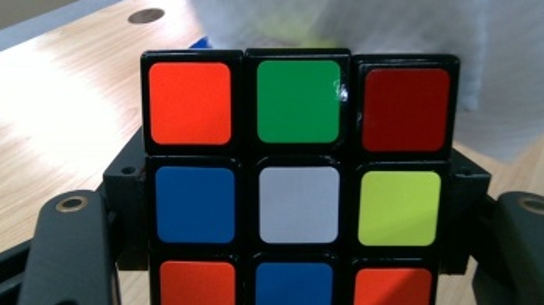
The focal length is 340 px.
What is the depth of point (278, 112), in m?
0.07
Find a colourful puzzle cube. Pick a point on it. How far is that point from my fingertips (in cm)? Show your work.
Where the fingertips would meet: pixel (272, 139), depth: about 11.2 cm
Colourful puzzle cube: pixel (298, 187), depth: about 7.0 cm
Forward = object depth - fingertip depth = 7.0 - 11.2 = -4.2 cm
Right of the fingertips: about 0.2 cm
Down from the fingertips: about 0.9 cm
Distance = sqrt(forward^2 + right^2 + down^2) = sqrt((-4.2)^2 + 0.2^2 + 0.9^2) = 4.3 cm
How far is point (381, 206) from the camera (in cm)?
7.0
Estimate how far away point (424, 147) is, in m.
0.07
